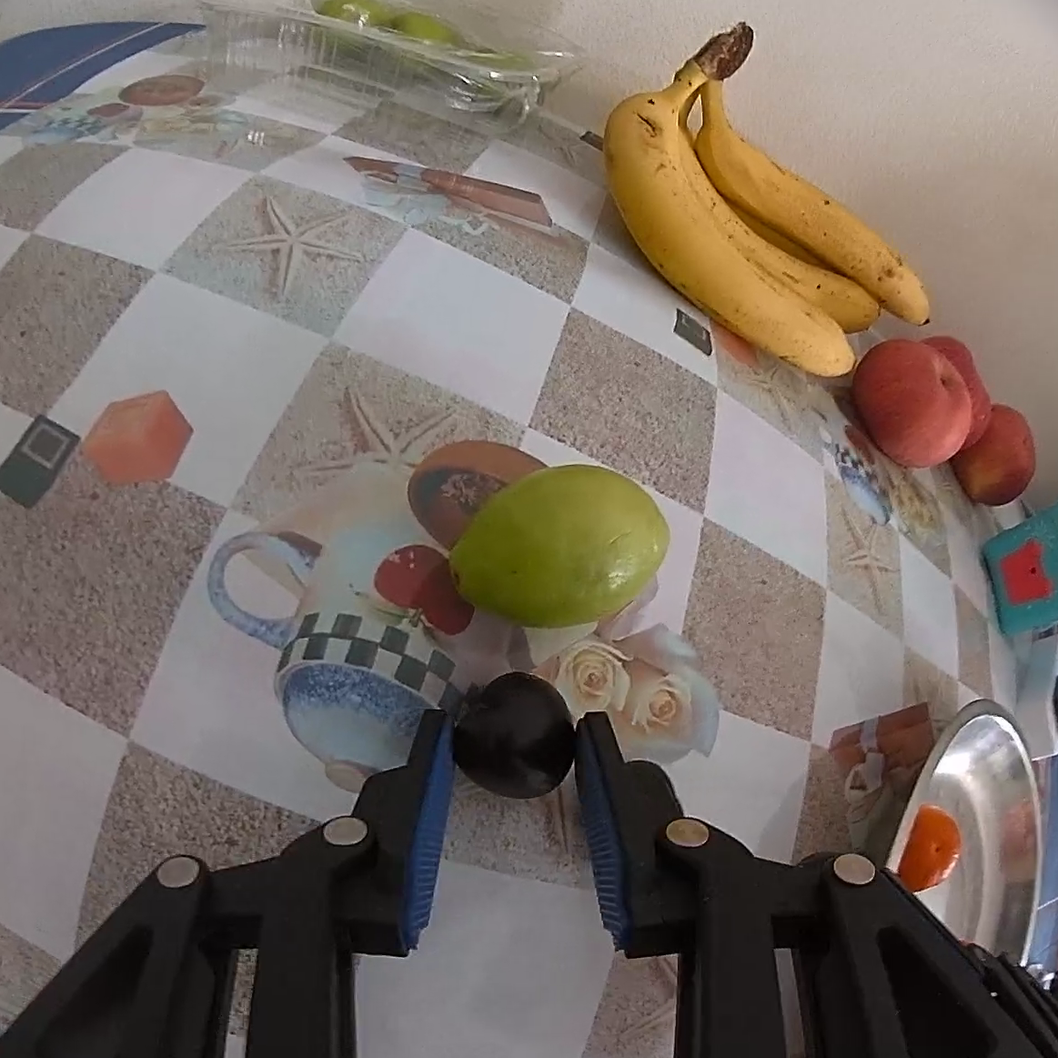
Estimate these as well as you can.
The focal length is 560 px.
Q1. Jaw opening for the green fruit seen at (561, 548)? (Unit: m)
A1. 0.042

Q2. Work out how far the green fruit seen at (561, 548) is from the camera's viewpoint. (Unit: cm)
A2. 12.2

